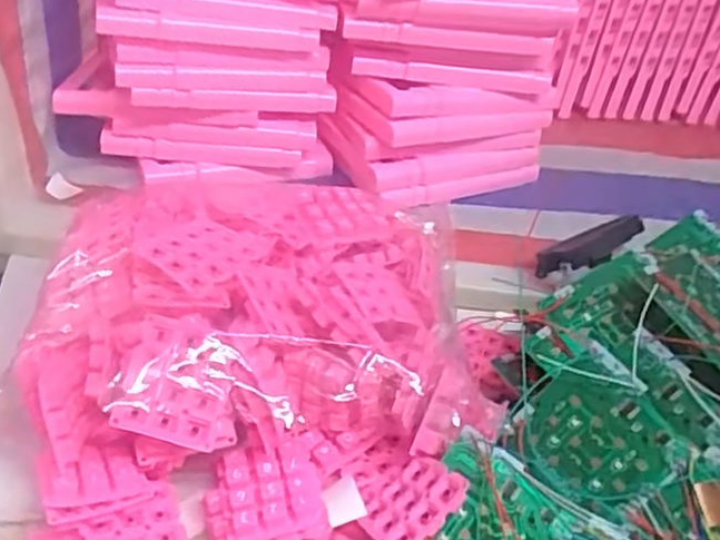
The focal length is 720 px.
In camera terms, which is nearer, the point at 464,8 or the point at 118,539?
the point at 118,539

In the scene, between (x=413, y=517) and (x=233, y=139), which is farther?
(x=233, y=139)

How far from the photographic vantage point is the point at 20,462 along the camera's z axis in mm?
379

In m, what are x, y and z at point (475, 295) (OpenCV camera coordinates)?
(0.085, 0.019, 0.541)

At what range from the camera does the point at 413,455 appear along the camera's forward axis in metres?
0.382

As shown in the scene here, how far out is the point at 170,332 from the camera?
356 mm

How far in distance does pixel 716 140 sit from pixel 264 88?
1.580 ft

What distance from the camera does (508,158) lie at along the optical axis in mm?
626

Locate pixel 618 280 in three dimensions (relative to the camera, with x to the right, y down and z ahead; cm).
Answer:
(15.5, 0.6, 44.9)

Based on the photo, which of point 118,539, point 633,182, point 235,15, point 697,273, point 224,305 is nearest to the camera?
point 118,539

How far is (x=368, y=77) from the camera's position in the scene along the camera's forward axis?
0.571 meters

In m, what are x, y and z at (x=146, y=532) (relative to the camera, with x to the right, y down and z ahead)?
(-0.106, 0.130, 0.347)

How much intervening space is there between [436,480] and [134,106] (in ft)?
1.163

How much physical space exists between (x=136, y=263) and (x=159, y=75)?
0.644 feet

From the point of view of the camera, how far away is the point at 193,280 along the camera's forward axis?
0.373 meters

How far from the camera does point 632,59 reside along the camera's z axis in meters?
0.735

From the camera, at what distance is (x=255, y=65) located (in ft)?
1.776

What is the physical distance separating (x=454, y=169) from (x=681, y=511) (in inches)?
12.77

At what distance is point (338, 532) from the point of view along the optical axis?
37.7cm

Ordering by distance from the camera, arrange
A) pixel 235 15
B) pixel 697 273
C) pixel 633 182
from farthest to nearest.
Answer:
pixel 633 182, pixel 235 15, pixel 697 273

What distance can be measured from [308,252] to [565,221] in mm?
260

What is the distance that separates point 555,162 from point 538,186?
3.8cm

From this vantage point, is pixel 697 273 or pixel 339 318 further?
pixel 697 273
